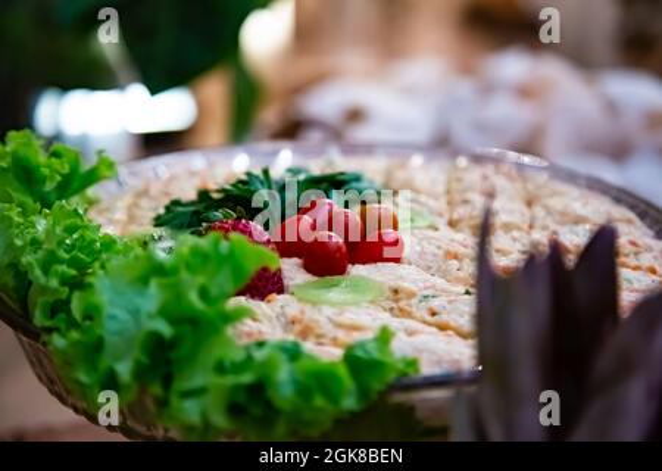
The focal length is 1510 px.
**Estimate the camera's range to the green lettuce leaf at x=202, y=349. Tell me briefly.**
Looking through the camera, the green lettuce leaf at x=202, y=349 is about 555 millimetres away.

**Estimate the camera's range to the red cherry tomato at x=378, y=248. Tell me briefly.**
Looking through the camera, the red cherry tomato at x=378, y=248 is about 662 millimetres away.

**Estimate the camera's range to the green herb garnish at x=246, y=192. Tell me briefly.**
Looking through the camera, the green herb garnish at x=246, y=192 is about 706 millimetres away.

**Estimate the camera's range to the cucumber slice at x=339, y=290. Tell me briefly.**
Looking through the camera, the cucumber slice at x=339, y=290 is about 634 millimetres away.

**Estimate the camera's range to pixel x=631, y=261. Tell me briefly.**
Looking through the camera, pixel x=631, y=261 is about 683 millimetres away.

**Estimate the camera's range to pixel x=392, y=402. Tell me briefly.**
Looking through the camera, pixel x=392, y=402 is about 557 millimetres away.

